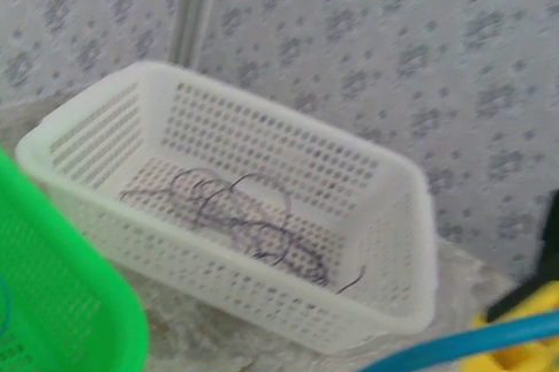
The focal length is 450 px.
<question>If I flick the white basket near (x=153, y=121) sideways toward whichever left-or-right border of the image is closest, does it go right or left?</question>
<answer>left</answer>
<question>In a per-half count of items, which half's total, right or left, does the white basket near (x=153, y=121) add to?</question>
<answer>left</answer>
